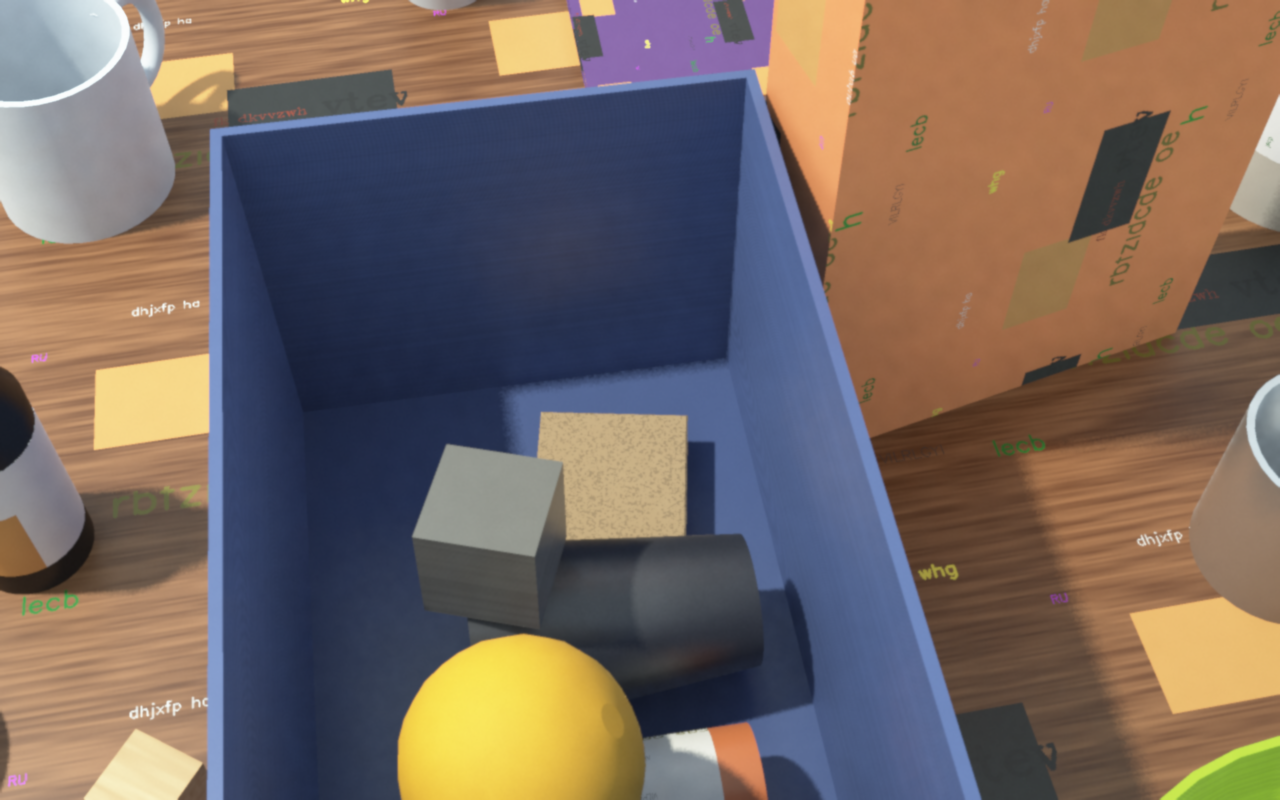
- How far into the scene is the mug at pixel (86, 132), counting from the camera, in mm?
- about 704 mm
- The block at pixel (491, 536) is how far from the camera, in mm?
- about 514 mm
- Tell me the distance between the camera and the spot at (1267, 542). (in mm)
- about 595 mm
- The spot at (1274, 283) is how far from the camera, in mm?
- about 736 mm
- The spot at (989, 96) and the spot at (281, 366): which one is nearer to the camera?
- the spot at (989, 96)
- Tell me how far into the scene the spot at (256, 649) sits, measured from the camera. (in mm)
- about 485 mm
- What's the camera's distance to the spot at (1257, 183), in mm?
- about 744 mm
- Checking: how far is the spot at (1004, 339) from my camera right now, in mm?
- about 661 mm
